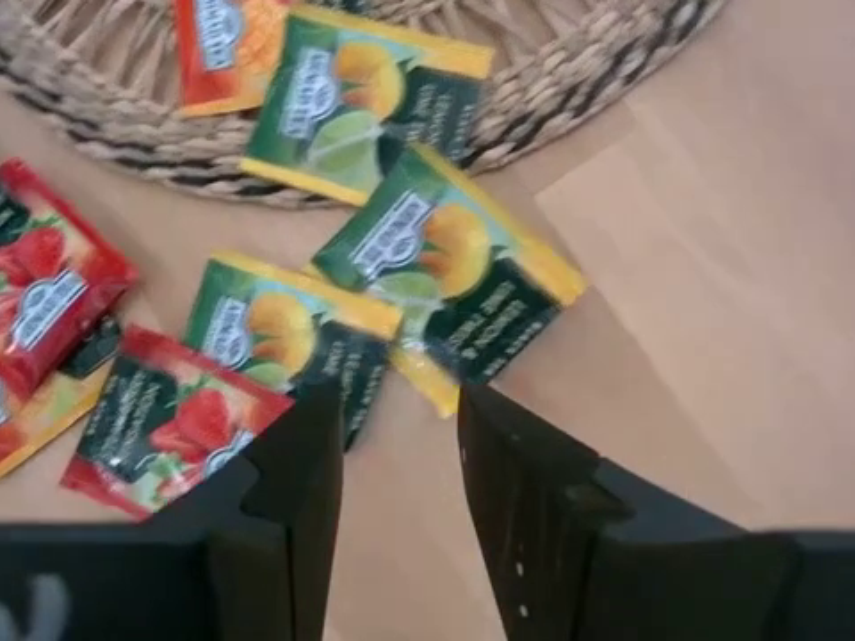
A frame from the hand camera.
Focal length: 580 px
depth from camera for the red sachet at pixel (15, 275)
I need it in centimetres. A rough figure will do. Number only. 22
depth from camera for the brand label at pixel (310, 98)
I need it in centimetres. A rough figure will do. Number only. 21
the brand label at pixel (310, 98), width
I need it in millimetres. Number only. 18
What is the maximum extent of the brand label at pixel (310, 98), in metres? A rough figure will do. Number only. 0.03
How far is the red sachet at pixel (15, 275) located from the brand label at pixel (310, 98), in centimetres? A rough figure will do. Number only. 13
